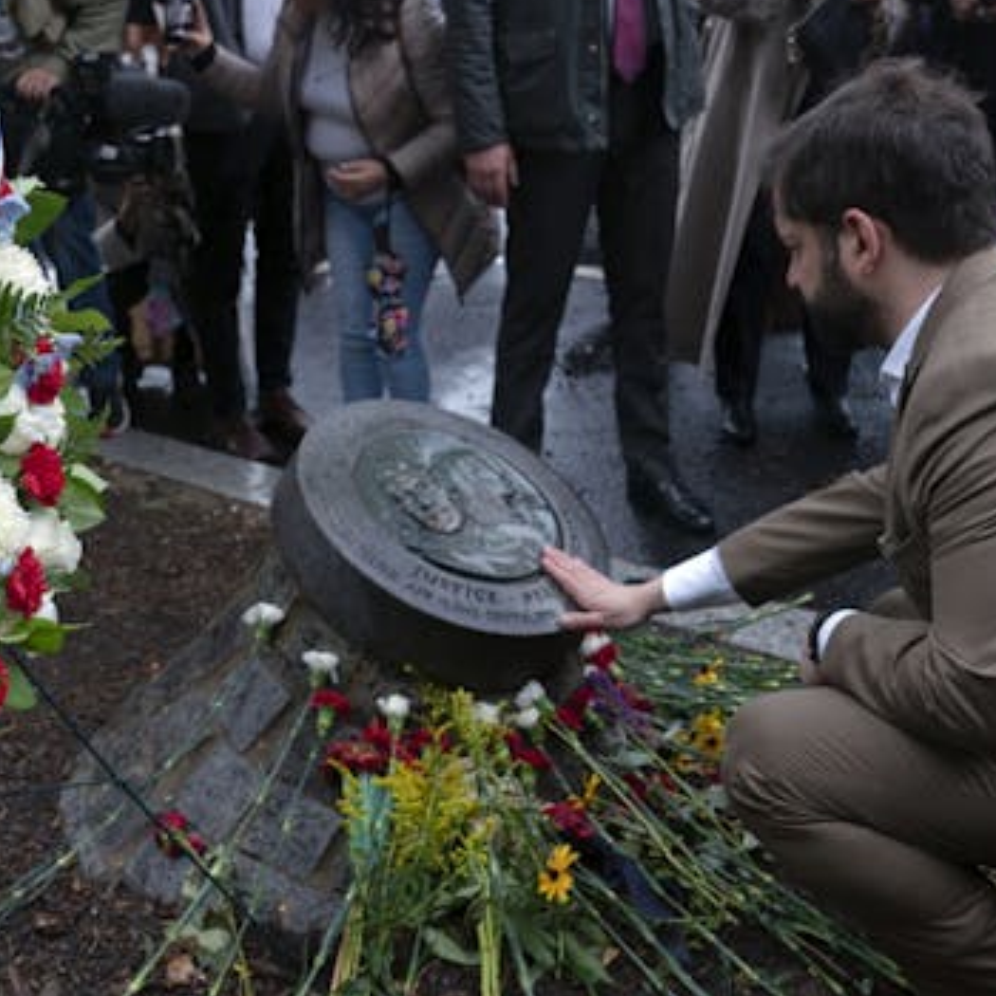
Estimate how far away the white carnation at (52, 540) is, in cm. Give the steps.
Endpoints: (31, 512), (73, 573)
Real size ≈ 11.6 cm
Size in pixels = √((73 - 31)² + (573 - 512)²) = 74 px
Focal length ≈ 1650 px
Distance = focal length × real size / size in pixels = 1650 × 11.6 / 74 = 258.6 cm
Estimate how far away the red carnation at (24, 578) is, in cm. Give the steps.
Endpoints: (29, 548), (29, 617)
Real size ≈ 10.1 cm
Size in pixels = 617 - 548 = 69 px
Distance = focal length × real size / size in pixels = 1650 × 10.1 / 69 = 241.5 cm
